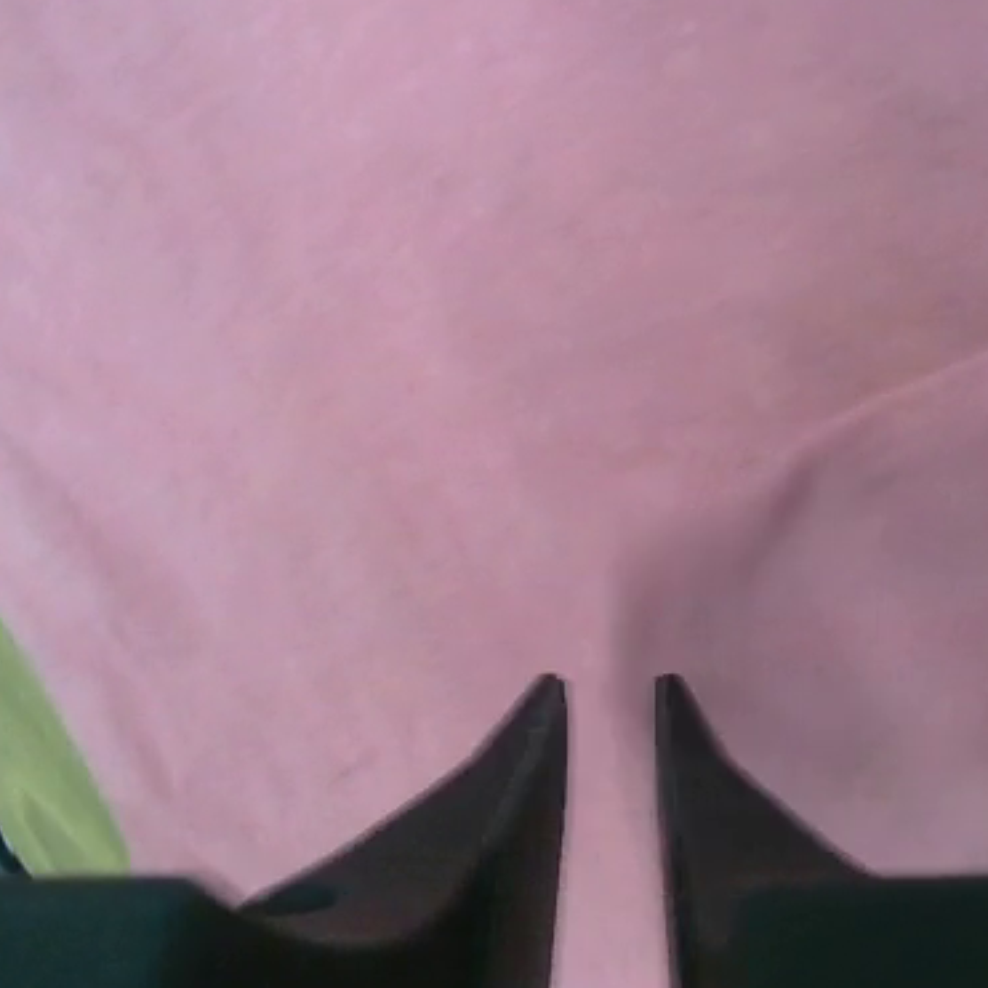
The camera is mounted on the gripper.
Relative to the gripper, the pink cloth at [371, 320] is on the left.
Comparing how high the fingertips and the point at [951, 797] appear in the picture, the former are higher.
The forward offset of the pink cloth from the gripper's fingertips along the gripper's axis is 8 centimetres.
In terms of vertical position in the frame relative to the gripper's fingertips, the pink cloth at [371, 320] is further up.
